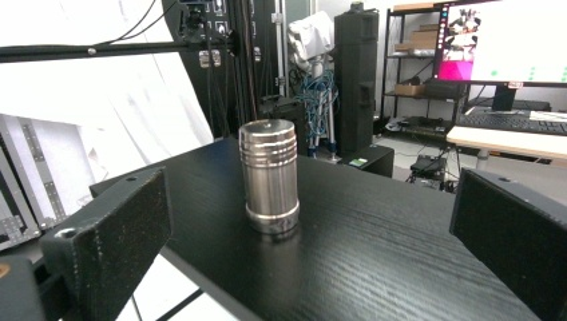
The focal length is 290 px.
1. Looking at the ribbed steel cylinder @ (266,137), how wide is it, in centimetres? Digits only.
3.8
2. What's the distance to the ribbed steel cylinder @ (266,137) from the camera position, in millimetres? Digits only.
193
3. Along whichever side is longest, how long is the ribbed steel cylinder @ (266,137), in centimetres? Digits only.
8.5
